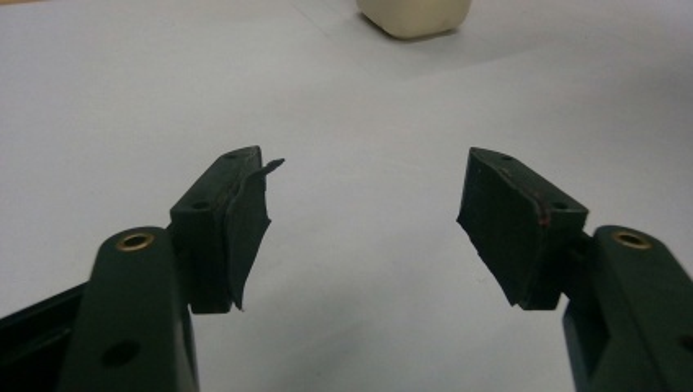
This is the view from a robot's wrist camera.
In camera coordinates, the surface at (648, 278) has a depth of 6.2 cm.
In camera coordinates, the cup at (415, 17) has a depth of 27.0 cm.
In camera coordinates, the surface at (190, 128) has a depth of 20.2 cm.
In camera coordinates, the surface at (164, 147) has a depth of 19.0 cm.
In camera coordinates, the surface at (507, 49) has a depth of 28.8 cm.
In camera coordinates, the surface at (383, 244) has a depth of 15.7 cm.
